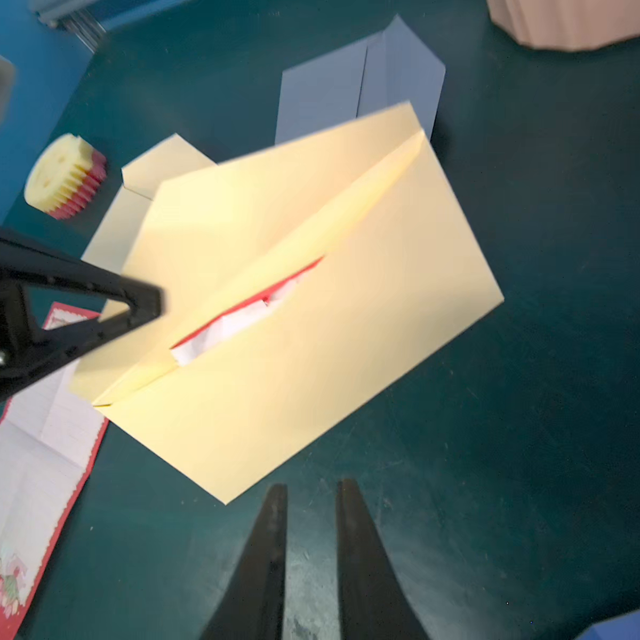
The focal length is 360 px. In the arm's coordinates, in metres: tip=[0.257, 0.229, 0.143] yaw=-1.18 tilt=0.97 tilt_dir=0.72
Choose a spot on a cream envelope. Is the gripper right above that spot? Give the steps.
Cream envelope: at (344, 198)
Spot straight below the gripper: (302, 505)
Gap right in the picture: about 0.005 m
Gap up in the picture: about 0.121 m
Picture right, in the arm's axes = (cos(yaw), sin(yaw)) = (cos(-1.18), sin(-1.18)) = (0.381, -0.925)
Picture up, in the arm's axes = (-sin(yaw), cos(yaw)) = (0.925, 0.381)
Move = gap right * picture right + gap up * picture up = 0.005 * (0.381, -0.925) + 0.121 * (0.925, 0.381) = (0.114, 0.041) m
Target = tip + move = (0.257, 0.229) + (0.114, 0.041) = (0.371, 0.270) m
Length of the move = sqrt(0.114^2 + 0.041^2) = 0.121 m
Lined up (within 0.02 m)? 0.121 >= 0.02, so no
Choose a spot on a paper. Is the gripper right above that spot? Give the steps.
Paper: at (386, 70)
Spot straight below the gripper: (302, 505)
Gap right in the picture: about 0.023 m
Gap up in the picture: about 0.306 m
Picture right, in the arm's axes = (cos(yaw), sin(yaw)) = (cos(-1.18), sin(-1.18)) = (0.381, -0.925)
Picture up, in the arm's axes = (-sin(yaw), cos(yaw)) = (0.925, 0.381)
Move = gap right * picture right + gap up * picture up = 0.023 * (0.381, -0.925) + 0.306 * (0.925, 0.381) = (0.292, 0.095) m
Target = tip + move = (0.257, 0.229) + (0.292, 0.095) = (0.549, 0.324) m
Length of the move = sqrt(0.292^2 + 0.095^2) = 0.307 m
Lined up (within 0.02 m)? 0.307 >= 0.02, so no
